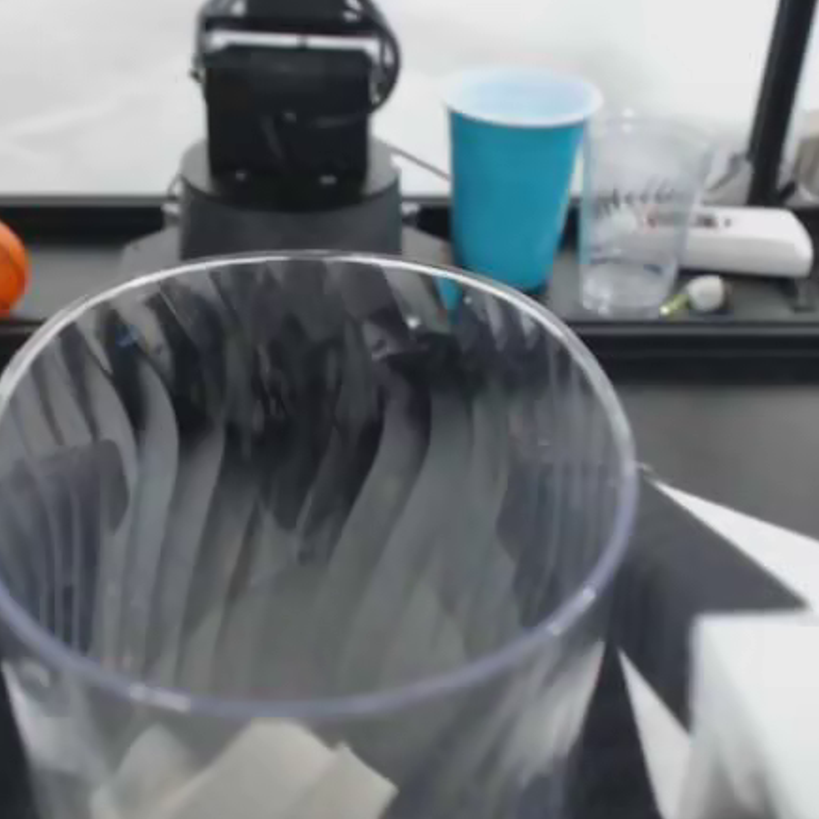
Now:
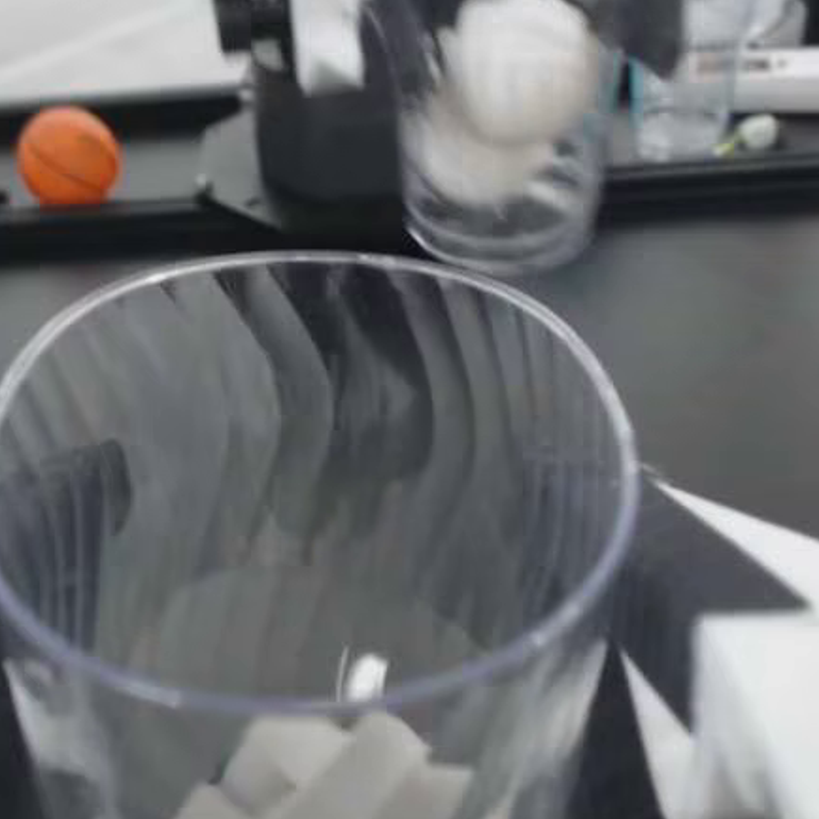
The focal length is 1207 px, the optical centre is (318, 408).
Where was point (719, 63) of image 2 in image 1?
[671, 216]
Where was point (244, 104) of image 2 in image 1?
[169, 220]
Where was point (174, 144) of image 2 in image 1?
[88, 260]
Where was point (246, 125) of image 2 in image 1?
[170, 241]
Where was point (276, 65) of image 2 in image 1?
[202, 185]
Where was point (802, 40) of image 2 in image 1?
[747, 200]
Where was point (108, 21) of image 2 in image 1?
[27, 117]
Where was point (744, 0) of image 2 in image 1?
[700, 159]
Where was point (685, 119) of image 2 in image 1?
[631, 273]
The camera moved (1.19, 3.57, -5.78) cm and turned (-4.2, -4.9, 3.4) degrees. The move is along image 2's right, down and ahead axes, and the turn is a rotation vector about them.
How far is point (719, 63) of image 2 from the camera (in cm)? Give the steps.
In image 1: (671, 216)
Lens distortion: small
Without the rotation = (671, 216) rotated by (4.2, 4.9, -3.4) degrees = (777, 92)
Shift in x = 777 - 719 = 58 px
Pixels from centre = 777 - 318 = 459 px
Depth = (focal length · move right - pixels from centre · move ahead) / shift = (1207 · 1.19 - 459 · (-5.78)) / 58 = (1436.33 - (-2653.02)) / 58 = 4089.35 / 58 = 70.5 cm
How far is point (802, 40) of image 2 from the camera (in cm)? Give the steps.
In image 1: (747, 200)
Lens distortion: small
Without the rotation = (747, 200) rotated by (4.2, 4.9, -3.4) degrees = (859, 69)
Shift in x = 859 - 802 = 57 px
Pixels from centre = 859 - 318 = 541 px
Depth = (focal length · move right - pixels from centre · move ahead) / shift = (1207 · 1.19 - 541 · (-5.78)) / 57 = (1436.33 - (-3126.98)) / 57 = 4563.31 / 57 = 80.1 cm
